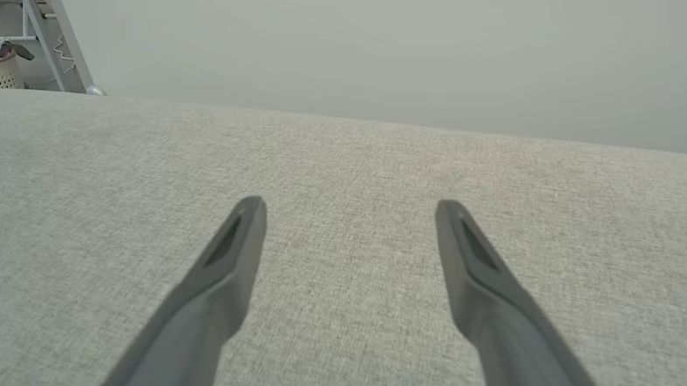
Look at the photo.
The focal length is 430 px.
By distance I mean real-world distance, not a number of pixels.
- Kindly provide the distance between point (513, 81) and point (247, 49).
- approx. 33.8 centimeters
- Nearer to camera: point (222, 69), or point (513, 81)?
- point (513, 81)
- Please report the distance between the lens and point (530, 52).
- approx. 44.1 centimeters
